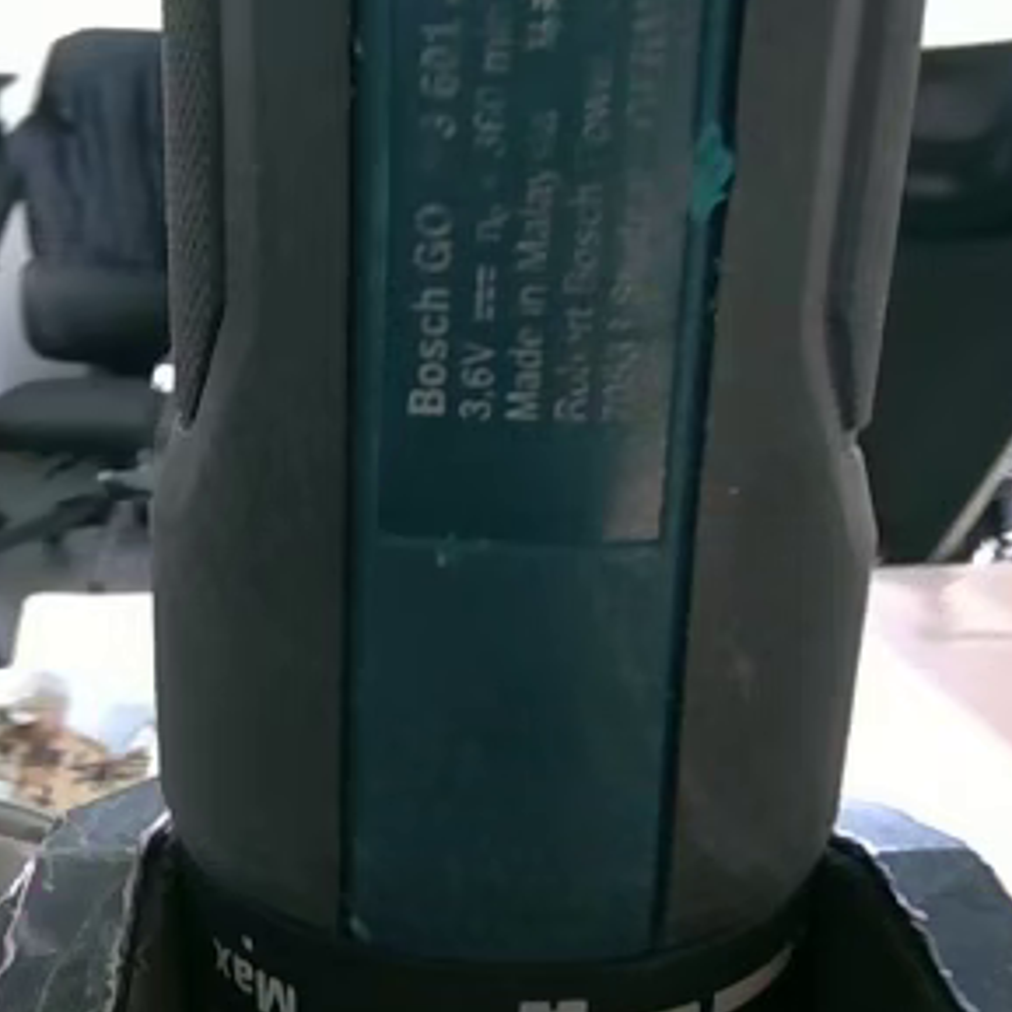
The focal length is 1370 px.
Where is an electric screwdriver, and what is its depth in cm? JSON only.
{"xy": [530, 250], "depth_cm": 5.8}
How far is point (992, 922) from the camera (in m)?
0.070
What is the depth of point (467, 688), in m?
0.063
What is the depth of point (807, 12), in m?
0.058
